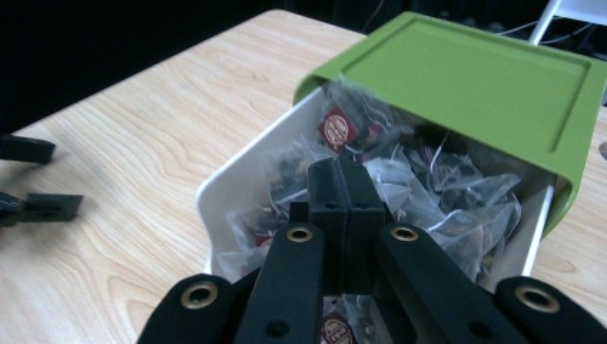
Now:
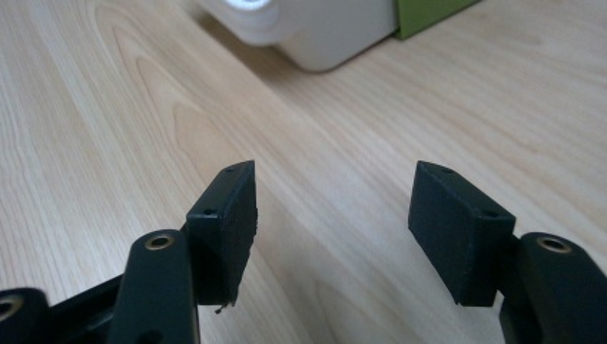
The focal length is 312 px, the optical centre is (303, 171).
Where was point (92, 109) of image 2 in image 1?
out of view
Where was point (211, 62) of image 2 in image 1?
out of view
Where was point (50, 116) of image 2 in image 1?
out of view
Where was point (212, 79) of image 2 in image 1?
out of view
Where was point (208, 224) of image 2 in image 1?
on the gripper
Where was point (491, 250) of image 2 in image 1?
on the gripper
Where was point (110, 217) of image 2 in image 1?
out of view
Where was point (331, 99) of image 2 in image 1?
out of view
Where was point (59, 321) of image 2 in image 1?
on the gripper
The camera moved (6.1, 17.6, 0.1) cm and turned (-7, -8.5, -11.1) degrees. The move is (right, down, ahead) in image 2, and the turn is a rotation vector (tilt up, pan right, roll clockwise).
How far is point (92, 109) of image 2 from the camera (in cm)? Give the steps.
In image 1: out of view, so can't triangulate
Depth ≈ 18.0 cm
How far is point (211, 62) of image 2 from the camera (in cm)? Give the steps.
In image 1: out of view, so can't triangulate
Depth ≈ 20.3 cm
